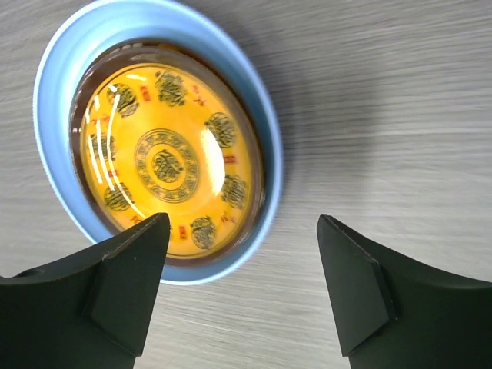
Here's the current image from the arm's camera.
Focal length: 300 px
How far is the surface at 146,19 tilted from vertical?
44°

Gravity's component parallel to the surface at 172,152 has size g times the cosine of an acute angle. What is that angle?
90°

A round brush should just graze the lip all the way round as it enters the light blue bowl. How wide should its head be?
0.188 meters

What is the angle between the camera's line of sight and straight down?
29°

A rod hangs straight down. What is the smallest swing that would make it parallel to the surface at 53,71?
41°

